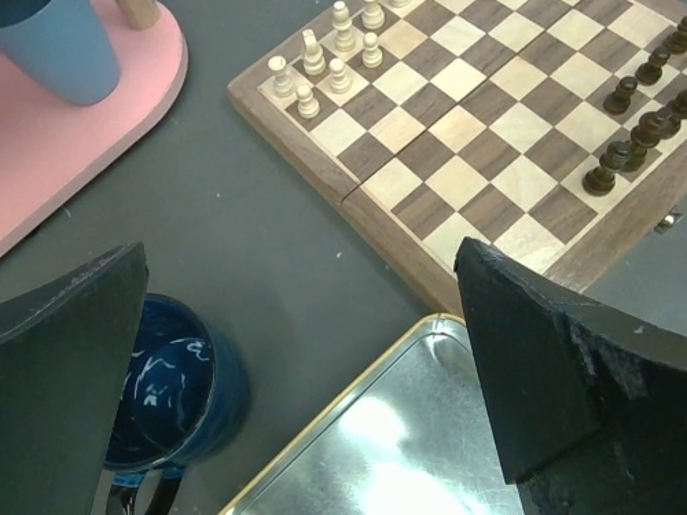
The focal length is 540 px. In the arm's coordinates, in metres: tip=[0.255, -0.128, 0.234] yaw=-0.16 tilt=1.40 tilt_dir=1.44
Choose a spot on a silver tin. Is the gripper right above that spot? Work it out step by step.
Silver tin: at (399, 447)
Spot straight below the gripper: (359, 377)
Offset right in the picture: about 0.019 m
Offset up in the picture: about -0.033 m
Picture right, in the arm's axes = (cos(yaw), sin(yaw)) = (cos(-0.16), sin(-0.16)) = (0.987, -0.159)
Picture up, in the arm's axes = (-sin(yaw), cos(yaw)) = (0.159, 0.987)
Move = offset right * picture right + offset up * picture up = 0.019 * (0.987, -0.159) + (-0.033) * (0.159, 0.987) = (0.014, -0.036) m
New position = tip + move = (0.255, -0.128) + (0.014, -0.036) = (0.269, -0.164) m
Distance to move = sqrt(0.014^2 + (-0.036)^2) = 0.039 m
Lined up (within 0.02 m)? 0.039 >= 0.02, so no
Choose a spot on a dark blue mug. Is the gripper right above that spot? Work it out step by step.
Dark blue mug: at (172, 385)
Spot straight below the gripper: (359, 377)
Offset right in the picture: about -0.124 m
Offset up in the picture: about 0.003 m
Picture right, in the arm's axes = (cos(yaw), sin(yaw)) = (cos(-0.16), sin(-0.16)) = (0.987, -0.159)
Picture up, in the arm's axes = (-sin(yaw), cos(yaw)) = (0.159, 0.987)
Move = offset right * picture right + offset up * picture up = -0.124 * (0.987, -0.159) + 0.003 * (0.159, 0.987) = (-0.122, 0.023) m
New position = tip + move = (0.255, -0.128) + (-0.122, 0.023) = (0.133, -0.105) m
Distance to move = sqrt((-0.122)^2 + 0.023^2) = 0.124 m
Lined up (within 0.02 m)? 0.124 >= 0.02, so no
